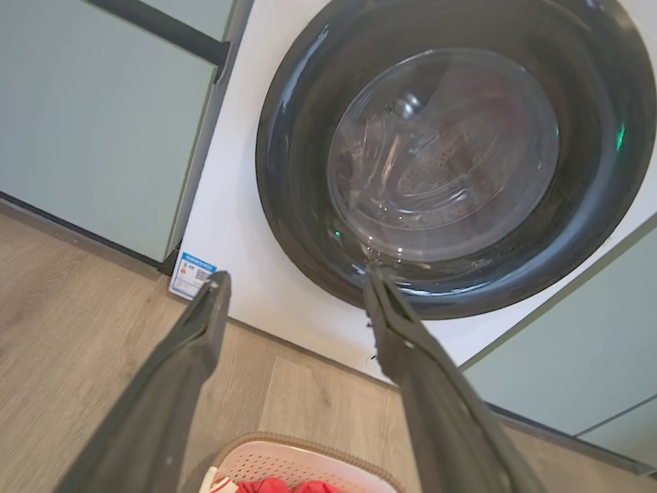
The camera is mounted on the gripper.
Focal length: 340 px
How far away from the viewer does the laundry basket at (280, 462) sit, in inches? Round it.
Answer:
19 inches
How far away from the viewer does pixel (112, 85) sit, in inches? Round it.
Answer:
17 inches
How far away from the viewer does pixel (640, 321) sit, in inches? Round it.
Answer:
25 inches
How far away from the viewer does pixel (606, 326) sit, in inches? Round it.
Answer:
25 inches
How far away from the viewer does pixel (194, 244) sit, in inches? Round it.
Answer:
23 inches
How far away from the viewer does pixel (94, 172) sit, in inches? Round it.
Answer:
20 inches
